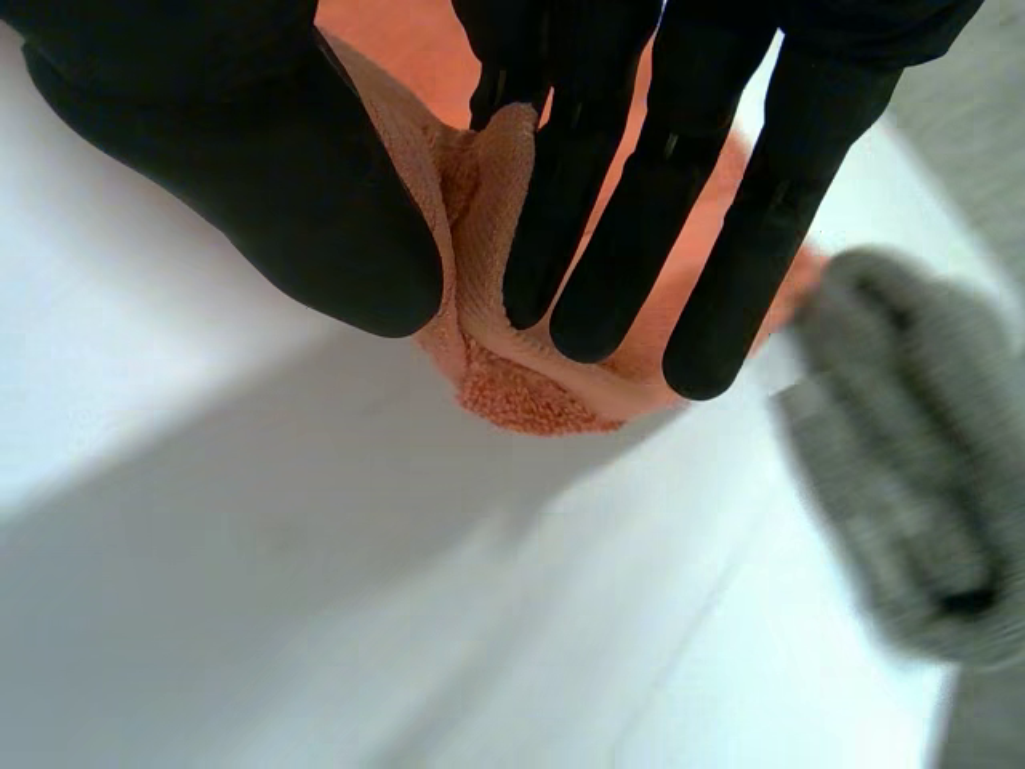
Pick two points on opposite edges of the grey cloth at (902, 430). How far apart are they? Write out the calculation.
True span ~ 17.1 cm
Edge pixels: (902, 260), (902, 643)
Apparent span = 643 - 260 = 383 px
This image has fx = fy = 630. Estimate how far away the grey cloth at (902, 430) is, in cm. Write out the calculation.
Depth = focal length * true span / apparent span = 630 * 17.1 / 383 = 28.1 cm
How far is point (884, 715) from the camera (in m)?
0.27
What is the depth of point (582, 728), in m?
0.20
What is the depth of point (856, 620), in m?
0.28
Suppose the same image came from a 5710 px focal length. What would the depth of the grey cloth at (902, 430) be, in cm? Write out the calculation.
Depth = focal length * true span / apparent span = 5710 * 17.1 / 383 = 254.9 cm
